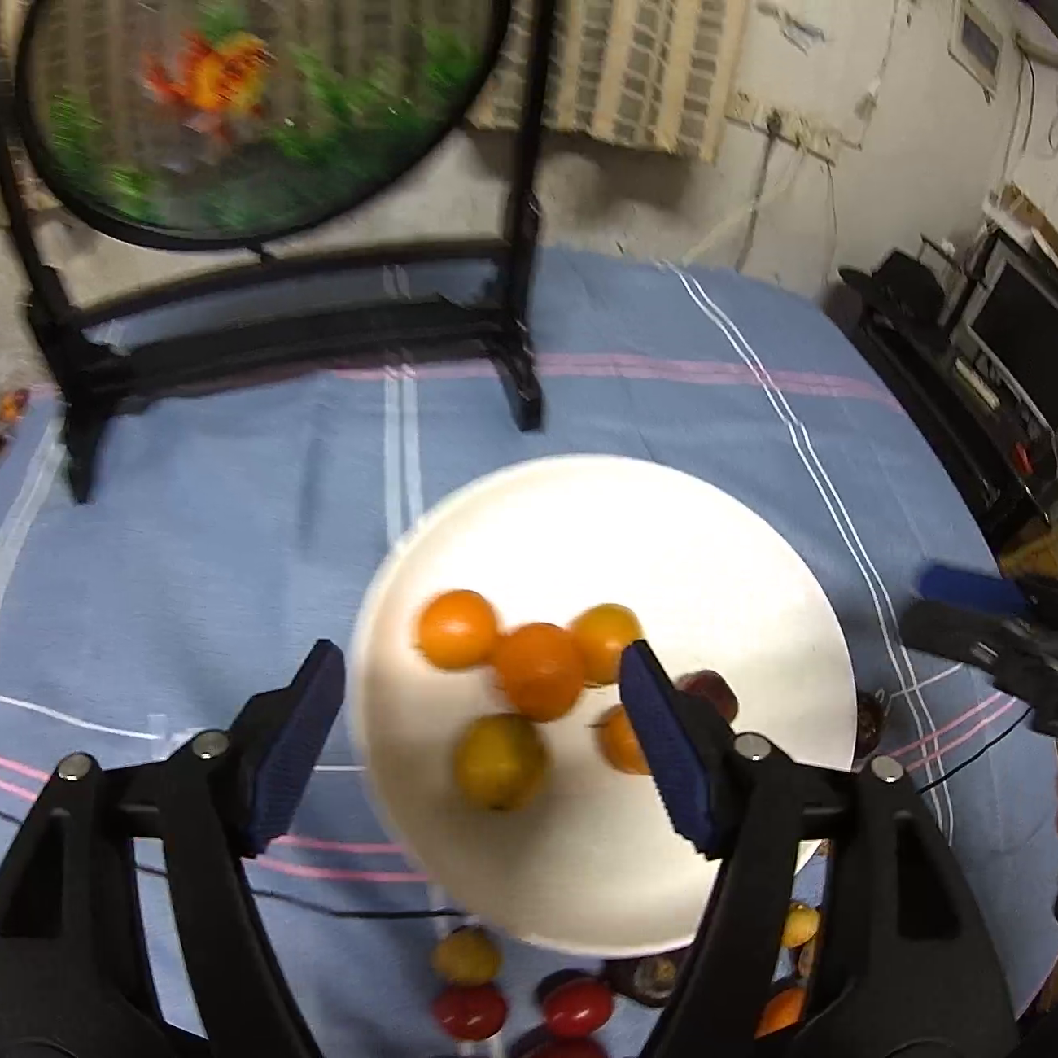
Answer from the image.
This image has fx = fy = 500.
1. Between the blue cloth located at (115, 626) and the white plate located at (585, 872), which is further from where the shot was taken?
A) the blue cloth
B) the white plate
A) the blue cloth
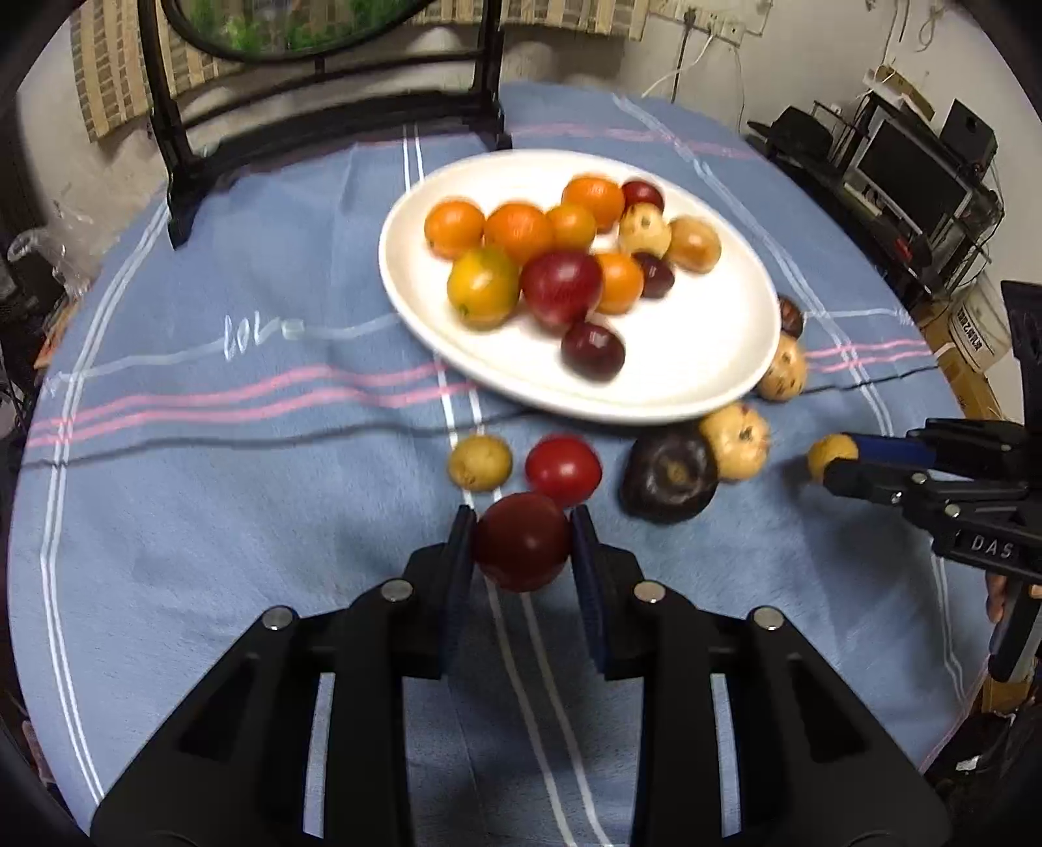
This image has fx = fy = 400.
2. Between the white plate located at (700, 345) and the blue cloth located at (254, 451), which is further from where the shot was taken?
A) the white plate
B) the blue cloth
A) the white plate
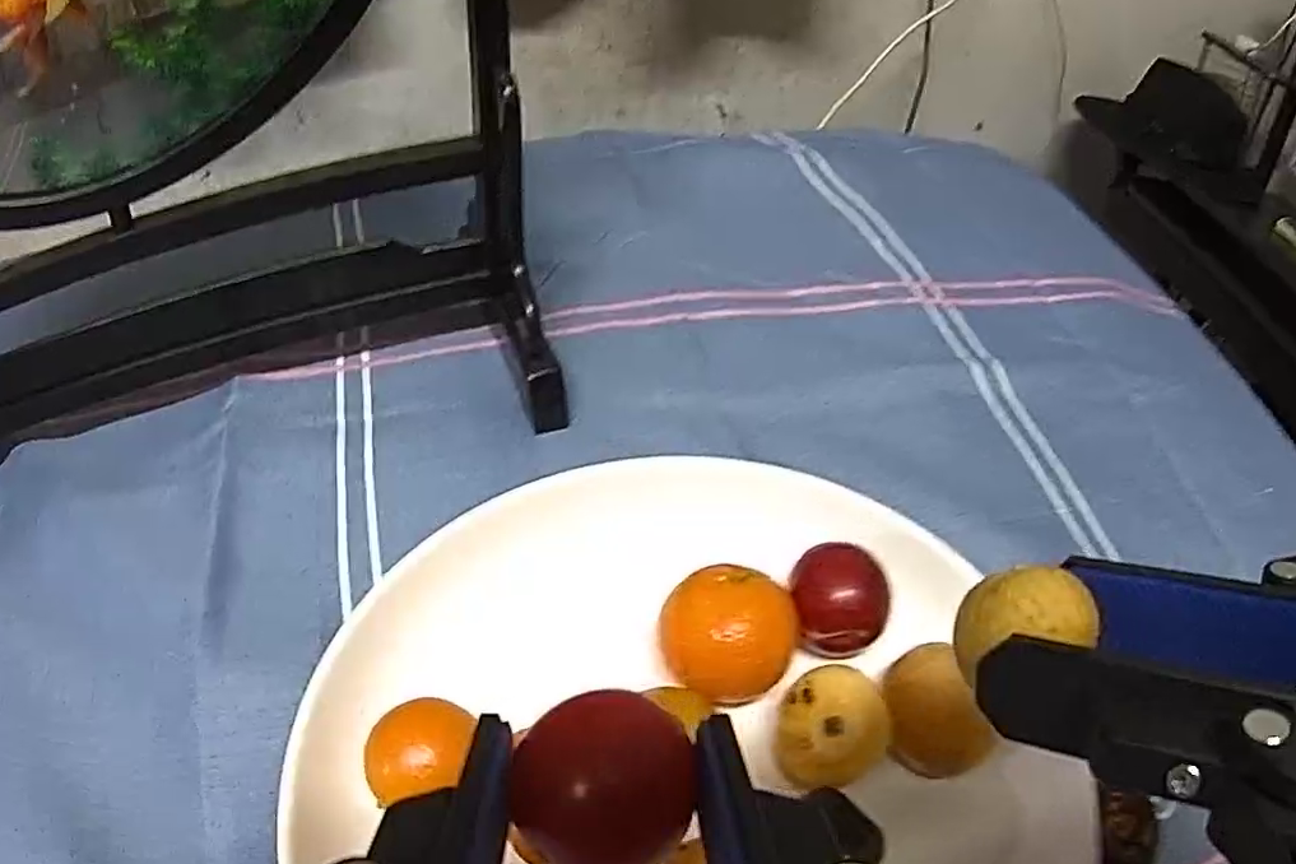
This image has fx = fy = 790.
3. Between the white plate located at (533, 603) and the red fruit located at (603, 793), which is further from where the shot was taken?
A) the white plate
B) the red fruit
A) the white plate
